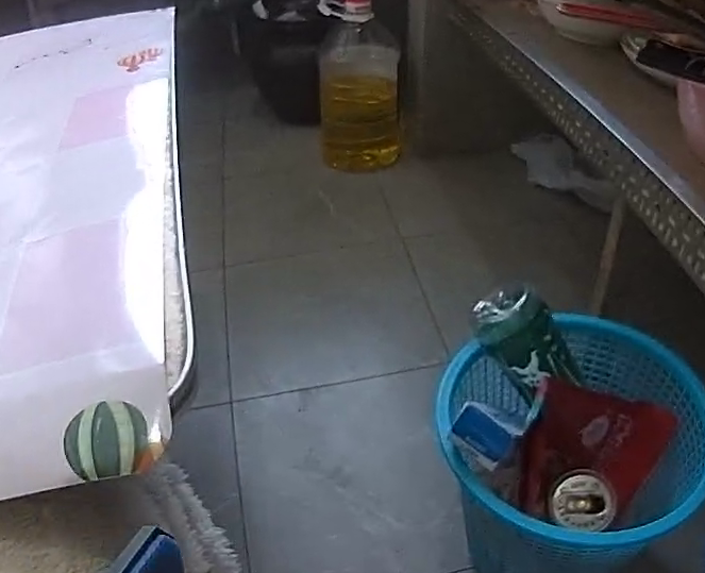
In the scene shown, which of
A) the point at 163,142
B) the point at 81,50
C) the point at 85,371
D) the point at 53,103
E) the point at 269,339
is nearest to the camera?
the point at 85,371

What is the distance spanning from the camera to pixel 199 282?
103.7cm

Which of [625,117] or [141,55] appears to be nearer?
[141,55]

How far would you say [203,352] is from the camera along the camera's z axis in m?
0.92

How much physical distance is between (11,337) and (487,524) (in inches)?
15.32

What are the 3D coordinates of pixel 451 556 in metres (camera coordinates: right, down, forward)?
(0.101, 0.289, 0.647)

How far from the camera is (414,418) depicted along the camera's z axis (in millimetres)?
798

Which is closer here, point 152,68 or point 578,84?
point 152,68

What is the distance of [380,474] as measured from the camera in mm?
737

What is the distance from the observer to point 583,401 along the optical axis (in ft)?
1.74

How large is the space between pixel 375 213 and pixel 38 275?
0.88m

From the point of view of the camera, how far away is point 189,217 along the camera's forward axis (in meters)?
1.19

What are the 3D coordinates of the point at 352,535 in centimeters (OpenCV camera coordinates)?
(-0.5, 27.2, 67.7)

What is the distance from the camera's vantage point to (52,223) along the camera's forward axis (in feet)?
1.11

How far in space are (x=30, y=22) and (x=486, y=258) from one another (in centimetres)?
144.2

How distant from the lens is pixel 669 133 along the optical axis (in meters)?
0.60

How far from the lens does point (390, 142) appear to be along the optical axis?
1.26m

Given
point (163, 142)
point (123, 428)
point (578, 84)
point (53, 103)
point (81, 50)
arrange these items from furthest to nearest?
point (578, 84), point (81, 50), point (53, 103), point (163, 142), point (123, 428)

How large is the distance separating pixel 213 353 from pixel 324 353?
163mm

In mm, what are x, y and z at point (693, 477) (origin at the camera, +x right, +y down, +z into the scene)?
(282, 157, 468)

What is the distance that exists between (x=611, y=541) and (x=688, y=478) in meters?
0.11

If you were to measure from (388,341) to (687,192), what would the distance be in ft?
1.60
